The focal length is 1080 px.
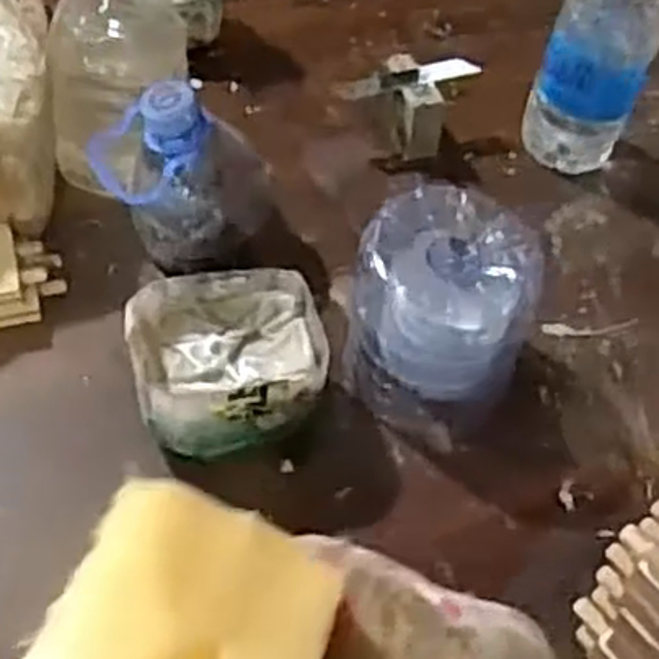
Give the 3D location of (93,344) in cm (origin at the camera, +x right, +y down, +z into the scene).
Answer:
(-13.6, 0.9, 62.1)

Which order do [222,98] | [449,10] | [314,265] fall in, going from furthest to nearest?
[449,10]
[222,98]
[314,265]

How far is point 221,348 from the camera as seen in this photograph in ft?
1.880

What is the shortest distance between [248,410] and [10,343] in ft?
0.527

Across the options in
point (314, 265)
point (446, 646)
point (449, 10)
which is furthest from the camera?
point (449, 10)

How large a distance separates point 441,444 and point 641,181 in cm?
28.4

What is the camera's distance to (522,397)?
24.98 inches

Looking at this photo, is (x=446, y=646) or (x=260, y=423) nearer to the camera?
(x=446, y=646)

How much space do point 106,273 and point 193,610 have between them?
489 mm

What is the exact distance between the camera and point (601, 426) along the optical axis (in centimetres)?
62.7

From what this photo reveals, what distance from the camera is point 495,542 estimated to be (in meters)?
0.582

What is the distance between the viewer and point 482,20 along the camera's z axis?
2.782 ft

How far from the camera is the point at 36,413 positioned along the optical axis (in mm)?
593

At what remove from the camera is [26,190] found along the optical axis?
2.027ft

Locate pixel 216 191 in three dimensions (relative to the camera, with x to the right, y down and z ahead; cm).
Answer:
(-6.4, -7.8, 60.3)

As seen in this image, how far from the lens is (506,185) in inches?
29.34

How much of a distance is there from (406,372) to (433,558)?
98 millimetres

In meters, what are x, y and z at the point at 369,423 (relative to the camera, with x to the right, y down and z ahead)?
(0.022, 0.052, 0.607)

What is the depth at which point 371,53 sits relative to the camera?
2.620 ft

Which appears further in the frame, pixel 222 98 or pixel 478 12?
pixel 478 12

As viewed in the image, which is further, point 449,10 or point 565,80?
point 449,10

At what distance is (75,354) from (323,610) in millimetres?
443

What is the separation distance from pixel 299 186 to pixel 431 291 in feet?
0.529
